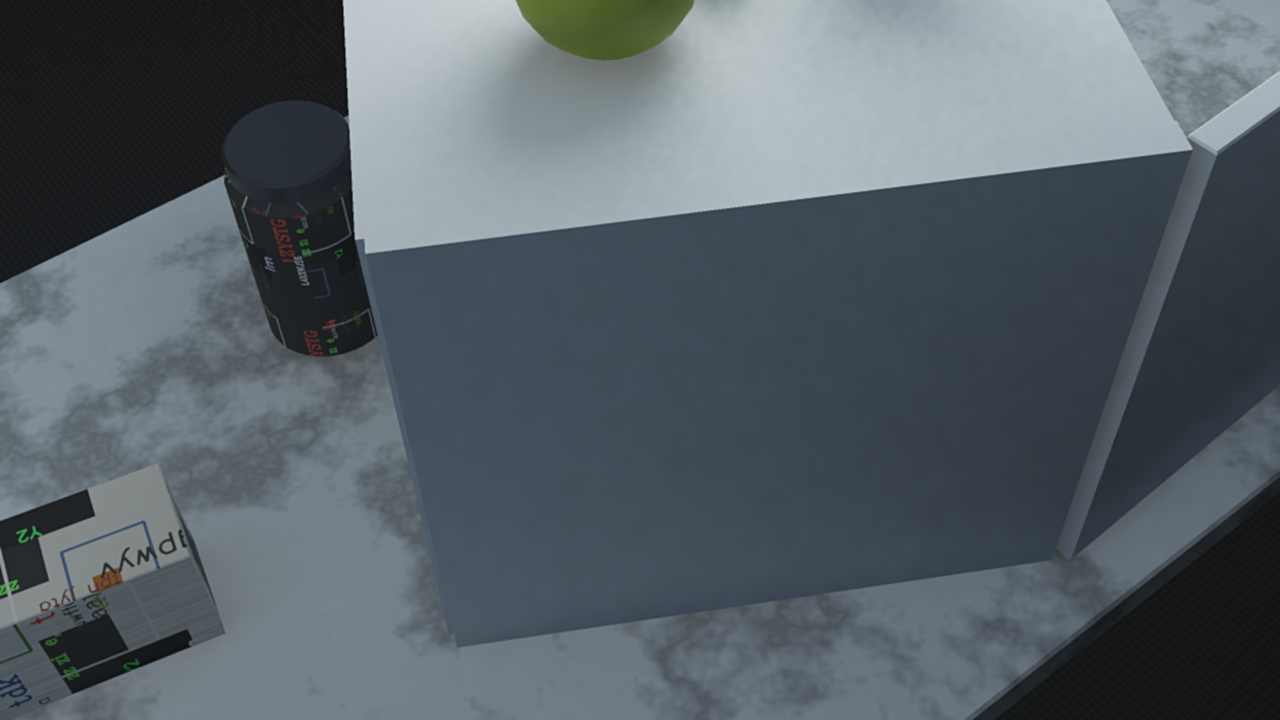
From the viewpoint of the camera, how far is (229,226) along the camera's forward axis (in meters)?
0.98

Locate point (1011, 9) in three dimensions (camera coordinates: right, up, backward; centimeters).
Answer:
(15.5, 14.6, -63.8)

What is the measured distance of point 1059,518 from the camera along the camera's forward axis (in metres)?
0.77

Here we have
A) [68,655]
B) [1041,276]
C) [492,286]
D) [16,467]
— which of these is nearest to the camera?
[492,286]

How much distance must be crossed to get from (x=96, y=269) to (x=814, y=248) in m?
0.55

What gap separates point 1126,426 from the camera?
71.9 cm

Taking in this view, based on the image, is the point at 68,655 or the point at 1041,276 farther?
the point at 68,655

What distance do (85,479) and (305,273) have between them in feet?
0.56

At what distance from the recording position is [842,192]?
570 millimetres

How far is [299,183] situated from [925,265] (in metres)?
0.35

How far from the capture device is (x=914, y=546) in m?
0.77

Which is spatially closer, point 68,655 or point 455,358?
point 455,358

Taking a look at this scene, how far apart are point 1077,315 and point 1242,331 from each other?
152mm

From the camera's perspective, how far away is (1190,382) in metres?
0.75

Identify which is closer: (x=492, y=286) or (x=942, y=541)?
(x=492, y=286)

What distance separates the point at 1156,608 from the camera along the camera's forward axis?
72.98 inches

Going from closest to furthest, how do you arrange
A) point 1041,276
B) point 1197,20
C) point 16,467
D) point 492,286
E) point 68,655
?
point 492,286
point 1041,276
point 68,655
point 16,467
point 1197,20

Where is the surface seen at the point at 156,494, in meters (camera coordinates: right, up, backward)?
(-0.238, -0.066, -0.753)

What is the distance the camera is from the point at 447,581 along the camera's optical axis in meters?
0.73

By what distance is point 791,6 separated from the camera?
642 millimetres

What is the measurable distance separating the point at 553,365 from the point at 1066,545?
32.6 centimetres

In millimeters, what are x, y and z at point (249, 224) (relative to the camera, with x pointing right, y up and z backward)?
(-210, 73, -822)

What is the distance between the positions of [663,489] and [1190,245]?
25.0cm
